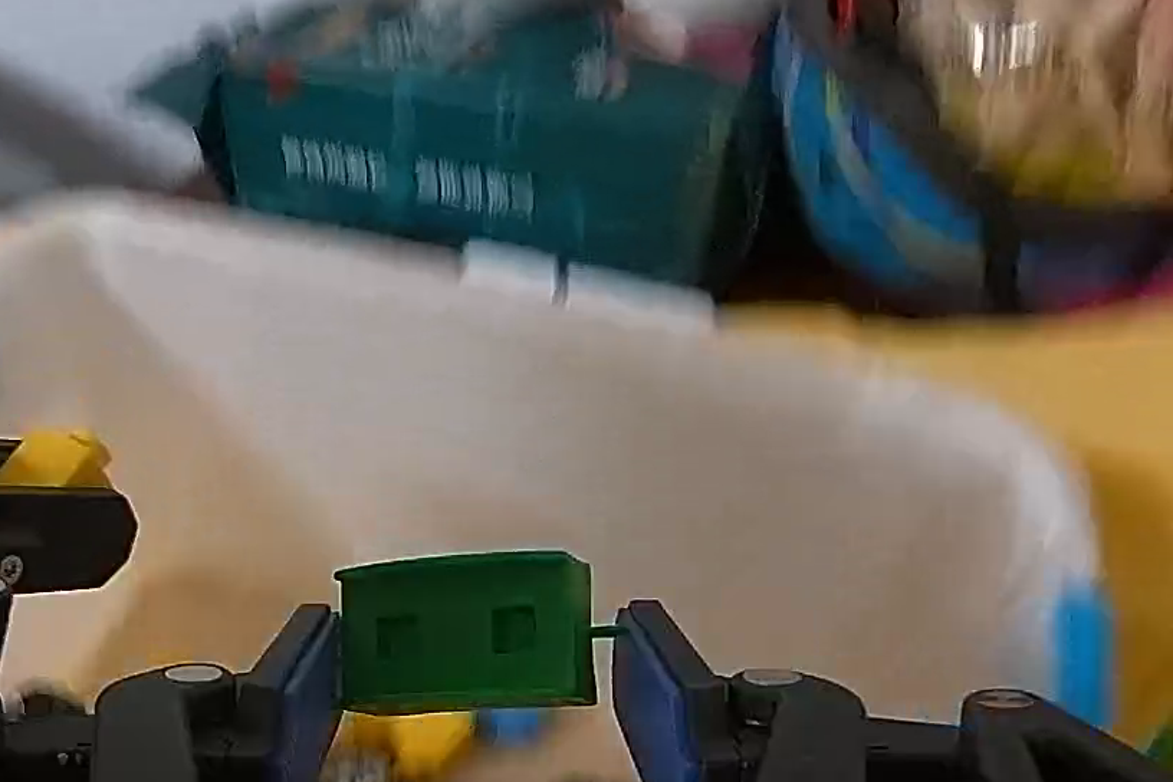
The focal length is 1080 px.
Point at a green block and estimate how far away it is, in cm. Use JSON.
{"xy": [495, 630], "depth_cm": 13.2}
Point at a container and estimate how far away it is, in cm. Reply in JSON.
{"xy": [304, 408], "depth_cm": 27.9}
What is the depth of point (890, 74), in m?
0.415
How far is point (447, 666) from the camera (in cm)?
13.2
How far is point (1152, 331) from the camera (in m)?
0.330
